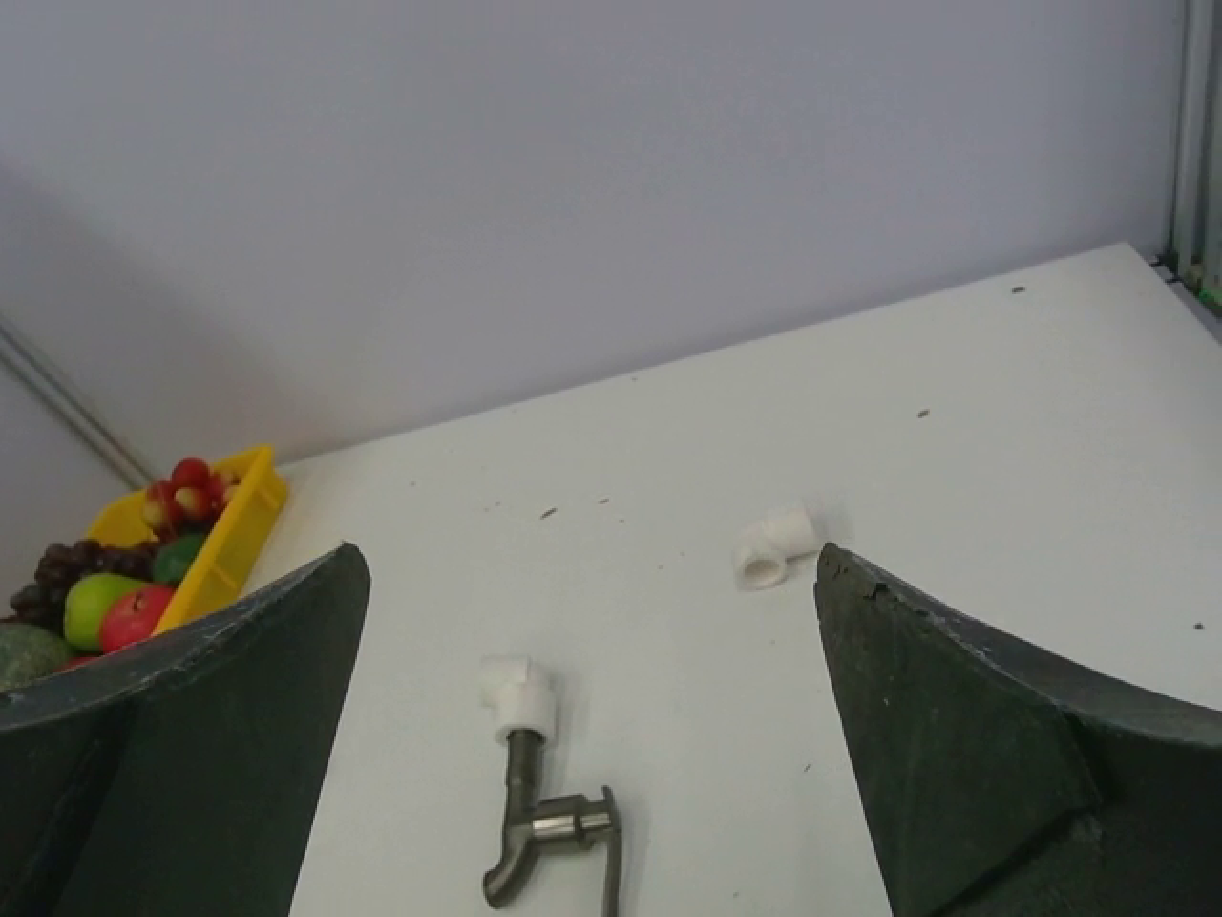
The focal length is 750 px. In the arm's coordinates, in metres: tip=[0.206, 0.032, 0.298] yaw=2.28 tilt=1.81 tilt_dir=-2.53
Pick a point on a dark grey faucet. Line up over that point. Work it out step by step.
Dark grey faucet: at (566, 822)
Where the gripper would land: below the image
Error right in the image: about -0.125 m
Error up in the image: about 0.109 m
Image right, in the arm's axes = (cos(yaw), sin(yaw)) = (cos(2.28), sin(2.28)) = (-0.651, 0.759)
Image up, in the arm's axes = (-sin(yaw), cos(yaw)) = (-0.759, -0.651)
Move = error right * image right + error up * image up = -0.125 * (-0.651, 0.759) + 0.109 * (-0.759, -0.651) = (-0.001, -0.166) m
Goal = tip + move = (0.206, 0.032) + (-0.001, -0.166) = (0.205, -0.134) m
Length of the move = sqrt((-0.001)^2 + (-0.166)^2) = 0.166 m
Lined up already (within 0.02 m)? 0.166 >= 0.02, so no
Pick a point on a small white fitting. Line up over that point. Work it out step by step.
Small white fitting: at (516, 686)
Where the gripper would land: below the image
Error right in the image: about -0.163 m
Error up in the image: about 0.206 m
Image right, in the arm's axes = (cos(yaw), sin(yaw)) = (cos(2.28), sin(2.28)) = (-0.651, 0.759)
Image up, in the arm's axes = (-sin(yaw), cos(yaw)) = (-0.759, -0.651)
Move = error right * image right + error up * image up = -0.163 * (-0.651, 0.759) + 0.206 * (-0.759, -0.651) = (-0.050, -0.258) m
Goal = tip + move = (0.206, 0.032) + (-0.050, -0.258) = (0.156, -0.226) m
Length of the move = sqrt((-0.050)^2 + (-0.258)^2) = 0.263 m
Lined up already (within 0.02 m)? 0.263 >= 0.02, so no
